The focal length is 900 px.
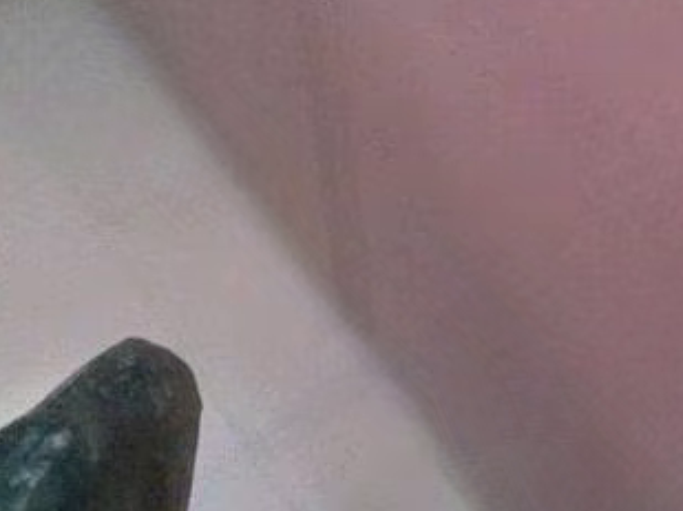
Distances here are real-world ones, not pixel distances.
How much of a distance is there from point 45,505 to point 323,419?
2.572ft

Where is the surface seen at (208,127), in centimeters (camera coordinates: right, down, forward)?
(-13.8, -13.4, 97.7)

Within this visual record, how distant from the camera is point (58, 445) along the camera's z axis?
0.238 ft

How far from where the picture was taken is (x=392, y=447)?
0.820 m

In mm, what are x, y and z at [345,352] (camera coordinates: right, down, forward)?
(5, 95, 864)

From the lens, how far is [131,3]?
37.88 inches

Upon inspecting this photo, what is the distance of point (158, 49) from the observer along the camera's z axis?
976 mm

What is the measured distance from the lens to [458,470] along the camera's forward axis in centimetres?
80.1

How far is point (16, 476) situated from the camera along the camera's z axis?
0.069m

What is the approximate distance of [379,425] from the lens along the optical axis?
32.71 inches

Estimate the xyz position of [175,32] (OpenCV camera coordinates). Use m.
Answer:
(-0.150, -0.204, 0.858)

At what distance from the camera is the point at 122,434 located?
78 millimetres

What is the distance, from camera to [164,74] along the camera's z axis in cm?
101.0
